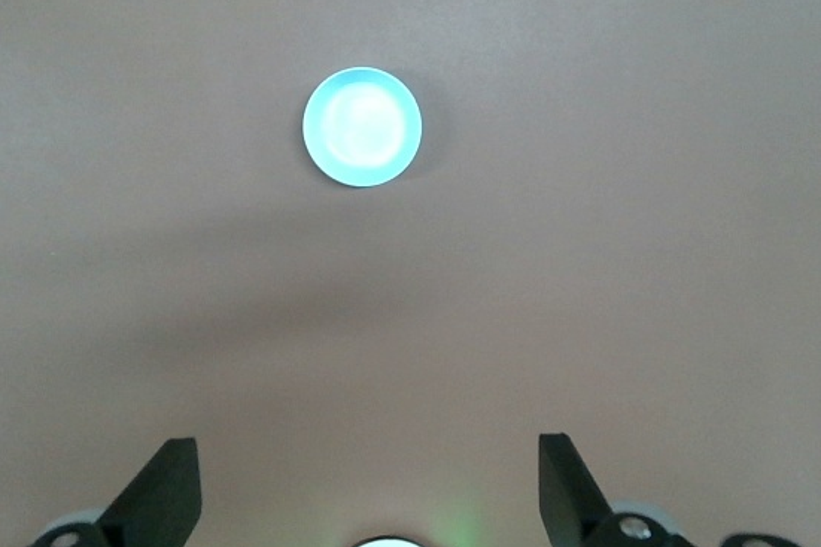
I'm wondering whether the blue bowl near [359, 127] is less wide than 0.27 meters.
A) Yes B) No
A
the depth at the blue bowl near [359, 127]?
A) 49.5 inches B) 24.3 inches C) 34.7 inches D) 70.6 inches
B
